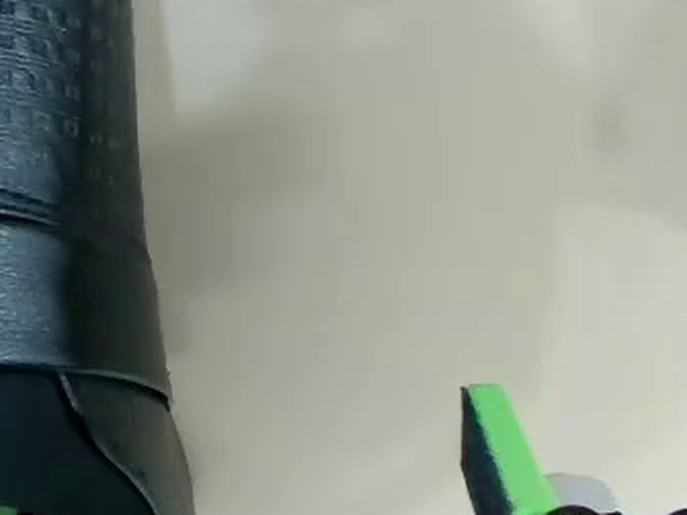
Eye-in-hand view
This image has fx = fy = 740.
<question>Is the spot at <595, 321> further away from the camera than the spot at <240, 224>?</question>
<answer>Yes.</answer>
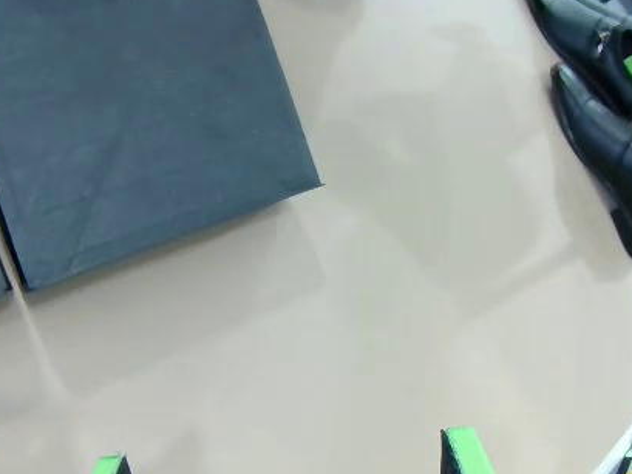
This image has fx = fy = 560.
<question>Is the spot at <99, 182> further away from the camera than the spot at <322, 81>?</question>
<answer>No.</answer>
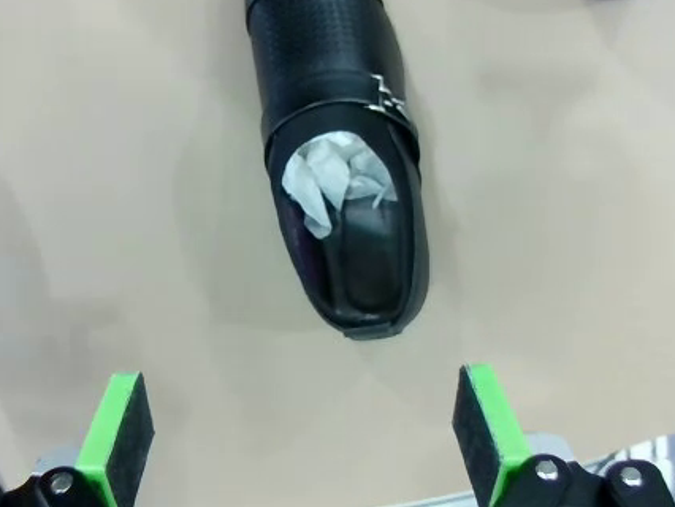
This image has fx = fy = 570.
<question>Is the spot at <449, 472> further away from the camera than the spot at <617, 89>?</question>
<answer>Yes.</answer>
